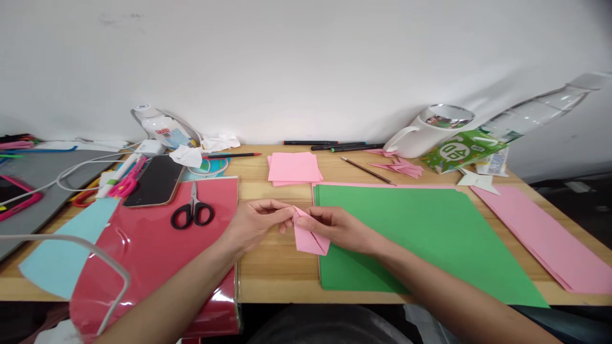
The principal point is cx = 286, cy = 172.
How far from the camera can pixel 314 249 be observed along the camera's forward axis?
21.1 cm

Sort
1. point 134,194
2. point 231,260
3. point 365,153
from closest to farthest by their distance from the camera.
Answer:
point 231,260, point 134,194, point 365,153

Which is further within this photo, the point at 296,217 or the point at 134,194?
the point at 134,194

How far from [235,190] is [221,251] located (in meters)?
0.155

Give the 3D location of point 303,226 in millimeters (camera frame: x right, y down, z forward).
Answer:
(23, 94, 201)

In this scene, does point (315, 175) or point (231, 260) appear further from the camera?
point (315, 175)

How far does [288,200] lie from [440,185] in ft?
1.084

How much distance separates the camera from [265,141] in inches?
16.44

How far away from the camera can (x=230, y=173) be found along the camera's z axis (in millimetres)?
354

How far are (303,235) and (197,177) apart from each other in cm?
27.1

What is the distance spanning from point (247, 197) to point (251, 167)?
101 millimetres

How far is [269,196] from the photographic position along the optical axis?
31.2 centimetres

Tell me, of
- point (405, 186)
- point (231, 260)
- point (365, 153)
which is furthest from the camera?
point (365, 153)

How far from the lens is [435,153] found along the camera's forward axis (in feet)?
1.118

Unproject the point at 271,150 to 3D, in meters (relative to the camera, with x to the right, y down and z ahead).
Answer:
(-0.038, -0.079, 0.398)

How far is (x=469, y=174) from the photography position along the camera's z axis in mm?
340

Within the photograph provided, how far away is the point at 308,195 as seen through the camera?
313 millimetres

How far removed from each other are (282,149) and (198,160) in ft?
0.663

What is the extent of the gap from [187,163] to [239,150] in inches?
4.85

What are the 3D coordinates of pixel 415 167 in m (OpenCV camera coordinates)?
(0.290, -0.016, 0.339)

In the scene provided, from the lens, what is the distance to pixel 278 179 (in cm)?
32.4

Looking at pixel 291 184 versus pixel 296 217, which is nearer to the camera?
pixel 296 217

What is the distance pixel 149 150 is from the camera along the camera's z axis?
1.156 feet
